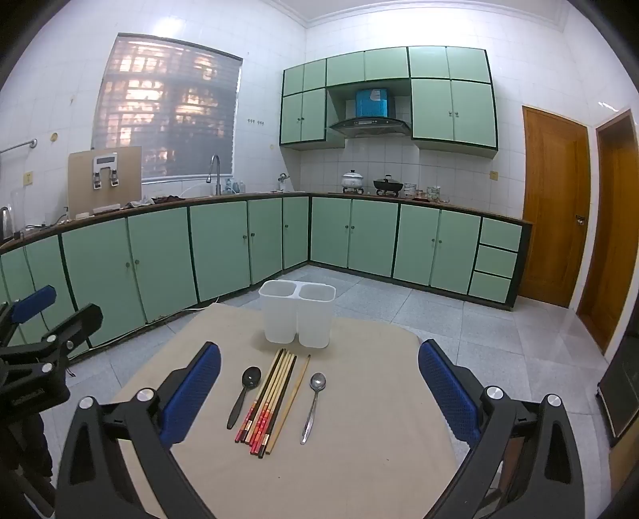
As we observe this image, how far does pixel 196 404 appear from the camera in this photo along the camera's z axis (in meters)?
0.079

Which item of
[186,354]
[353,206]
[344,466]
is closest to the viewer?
[344,466]

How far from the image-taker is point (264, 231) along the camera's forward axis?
2011 mm

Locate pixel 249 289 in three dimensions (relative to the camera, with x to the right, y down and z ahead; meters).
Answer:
(-0.593, 0.149, 2.009)

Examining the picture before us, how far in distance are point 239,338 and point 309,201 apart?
2160 mm

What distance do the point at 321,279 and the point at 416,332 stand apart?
3.549 ft

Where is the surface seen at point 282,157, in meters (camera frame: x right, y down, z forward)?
(-0.456, -1.387, 2.722)

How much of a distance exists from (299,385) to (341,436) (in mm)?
129

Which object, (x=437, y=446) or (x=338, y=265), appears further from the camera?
(x=338, y=265)

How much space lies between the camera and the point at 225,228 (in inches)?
65.17

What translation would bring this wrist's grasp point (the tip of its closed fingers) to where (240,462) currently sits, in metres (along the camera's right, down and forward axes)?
(-0.107, 0.217, 0.112)

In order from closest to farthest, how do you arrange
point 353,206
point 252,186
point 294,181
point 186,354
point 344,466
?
point 344,466
point 186,354
point 353,206
point 252,186
point 294,181

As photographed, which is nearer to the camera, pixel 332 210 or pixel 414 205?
pixel 414 205

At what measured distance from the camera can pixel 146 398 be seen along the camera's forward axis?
6.0 cm

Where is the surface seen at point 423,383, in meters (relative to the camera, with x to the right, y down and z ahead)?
(0.195, 0.208, 0.397)

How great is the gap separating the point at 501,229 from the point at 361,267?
4.491 feet

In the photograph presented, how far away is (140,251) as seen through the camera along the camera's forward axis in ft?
3.793

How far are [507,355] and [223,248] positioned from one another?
2.072 m

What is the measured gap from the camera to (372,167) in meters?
2.561

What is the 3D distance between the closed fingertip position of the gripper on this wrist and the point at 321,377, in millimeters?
326

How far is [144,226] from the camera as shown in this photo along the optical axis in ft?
3.762

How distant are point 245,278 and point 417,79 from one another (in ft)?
7.771

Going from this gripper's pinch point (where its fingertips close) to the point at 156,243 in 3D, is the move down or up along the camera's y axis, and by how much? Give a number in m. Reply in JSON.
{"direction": "up", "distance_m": 0.207}

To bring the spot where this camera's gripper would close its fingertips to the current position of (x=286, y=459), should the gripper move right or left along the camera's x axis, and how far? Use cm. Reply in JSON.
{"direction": "left", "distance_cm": 4.6}

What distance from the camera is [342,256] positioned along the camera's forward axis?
2.468m

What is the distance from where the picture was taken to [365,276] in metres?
2.397
